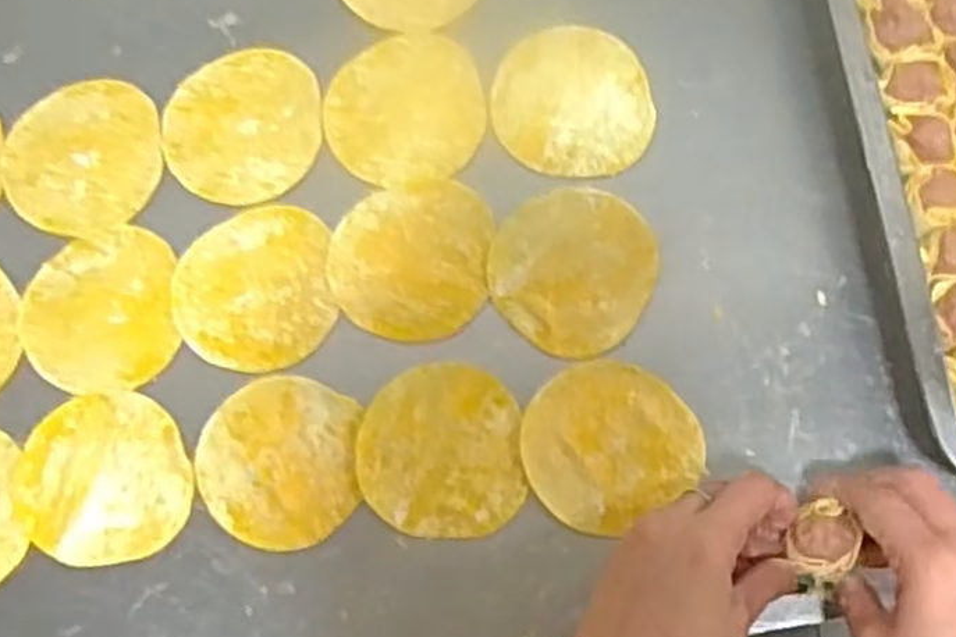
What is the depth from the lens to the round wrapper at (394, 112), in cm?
51.9
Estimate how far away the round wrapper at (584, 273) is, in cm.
49.9
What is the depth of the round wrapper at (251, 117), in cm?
52.1
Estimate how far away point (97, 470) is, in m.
0.481
